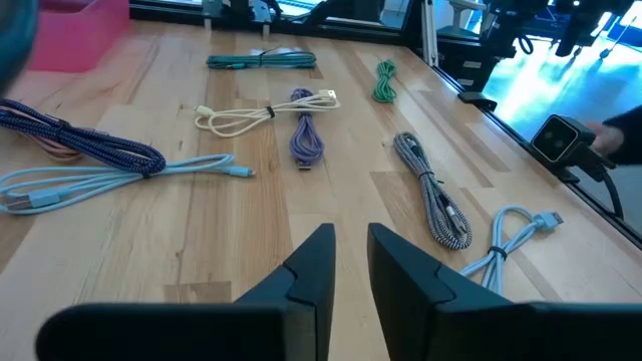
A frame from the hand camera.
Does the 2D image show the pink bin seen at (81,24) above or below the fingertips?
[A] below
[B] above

B

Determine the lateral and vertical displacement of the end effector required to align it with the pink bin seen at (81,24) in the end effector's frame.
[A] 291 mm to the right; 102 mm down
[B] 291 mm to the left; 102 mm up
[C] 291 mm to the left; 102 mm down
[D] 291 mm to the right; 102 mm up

B

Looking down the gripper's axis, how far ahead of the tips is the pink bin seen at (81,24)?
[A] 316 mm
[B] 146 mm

A

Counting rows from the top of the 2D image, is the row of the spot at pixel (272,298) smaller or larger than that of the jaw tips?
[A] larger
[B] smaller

A

